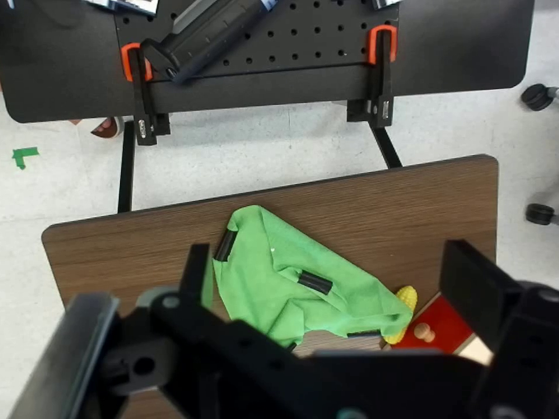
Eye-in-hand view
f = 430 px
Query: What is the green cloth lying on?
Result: A brown wood-grain board.
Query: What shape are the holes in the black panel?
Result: The holes in the panel are round.
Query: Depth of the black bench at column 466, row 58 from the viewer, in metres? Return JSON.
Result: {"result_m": 0.524}
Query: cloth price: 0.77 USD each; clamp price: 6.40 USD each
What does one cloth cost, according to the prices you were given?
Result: One cloth costs 0.77 USD.
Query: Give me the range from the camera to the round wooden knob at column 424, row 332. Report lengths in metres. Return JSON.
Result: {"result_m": 0.593}
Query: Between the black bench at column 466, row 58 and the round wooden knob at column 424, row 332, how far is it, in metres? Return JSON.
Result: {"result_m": 0.357}
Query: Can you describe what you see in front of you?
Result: I'm looking down at a wood-grain board with a crumpled green cloth on it, next to a yellow item and a red piece with a wooden knob. Beyond it is a black surface with a perforated panel and two orange and black clamps. The floor underneath is pale, with a bit of green tape on it.
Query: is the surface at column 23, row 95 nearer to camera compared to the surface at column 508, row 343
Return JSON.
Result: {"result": false}
